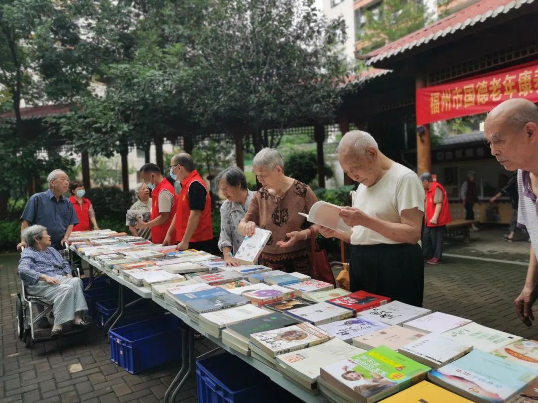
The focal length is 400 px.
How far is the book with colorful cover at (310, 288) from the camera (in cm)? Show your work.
Edge pixels: (285, 285), (334, 287)
True size ~ 27.3 cm
Size in the image = sqrt((334 - 285)**2 + (287 - 285)**2) = 49 px
Distance from the camera = focal length * true size / size in the image = 400 * 27.3 / 49 = 222.9 cm
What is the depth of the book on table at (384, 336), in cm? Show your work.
Edge pixels: (352, 342), (426, 334)
True size ~ 27.9 cm
Size in the image = sqrt((426 - 352)**2 + (342 - 334)**2) = 74 px
Distance from the camera = focal length * true size / size in the image = 400 * 27.9 / 74 = 150.8 cm
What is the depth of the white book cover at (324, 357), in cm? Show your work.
Edge pixels: (290, 373), (365, 349)
True size ~ 27.1 cm
Size in the image = sqrt((365 - 290)**2 + (373 - 349)**2) = 79 px
Distance from the camera = focal length * true size / size in the image = 400 * 27.1 / 79 = 137.2 cm
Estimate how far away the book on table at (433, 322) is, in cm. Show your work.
Edge pixels: (403, 325), (471, 321)
True size ~ 28.3 cm
Size in the image = sqrt((471 - 403)**2 + (325 - 321)**2) = 68 px
Distance from the camera = focal length * true size / size in the image = 400 * 28.3 / 68 = 166.5 cm
